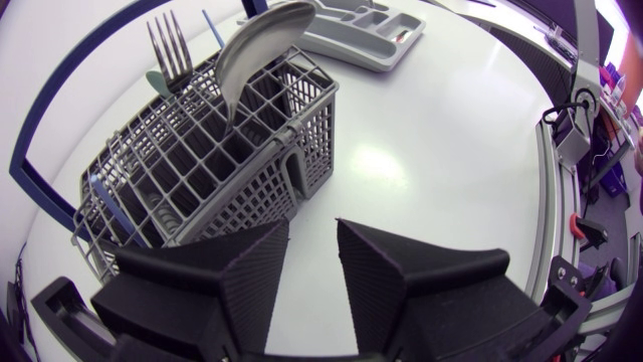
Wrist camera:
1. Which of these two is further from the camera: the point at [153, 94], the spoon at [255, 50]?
point at [153, 94]
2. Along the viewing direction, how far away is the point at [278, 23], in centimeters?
8.2
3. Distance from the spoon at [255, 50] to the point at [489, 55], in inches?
24.5
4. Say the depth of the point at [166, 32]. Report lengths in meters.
0.476
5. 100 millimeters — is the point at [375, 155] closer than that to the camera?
No.
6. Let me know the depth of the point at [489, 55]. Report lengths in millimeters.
405
